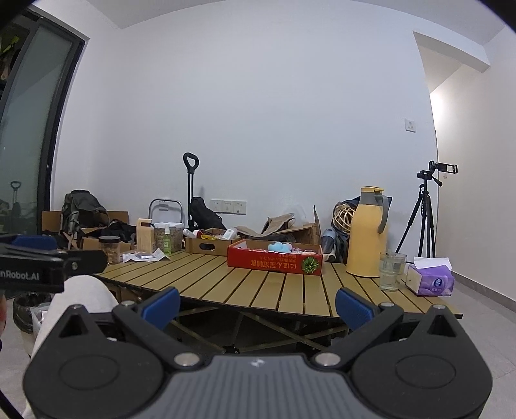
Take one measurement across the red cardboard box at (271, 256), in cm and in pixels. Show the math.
True size ≈ 32.1 cm
Endpoints: (227, 253), (321, 260)
Size in the image = √((321 - 227)² + (260 - 253)²) = 94 px
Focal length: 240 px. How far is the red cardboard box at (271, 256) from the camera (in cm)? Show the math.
Distance from the camera = focal length · true size / size in the image = 240 · 32.1 / 94 = 82.0 cm
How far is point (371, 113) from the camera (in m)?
1.398
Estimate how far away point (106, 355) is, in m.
0.049
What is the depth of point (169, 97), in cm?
160.9
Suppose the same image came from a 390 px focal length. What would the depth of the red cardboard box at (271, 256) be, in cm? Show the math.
Distance from the camera = focal length · true size / size in the image = 390 · 32.1 / 94 = 133.2 cm
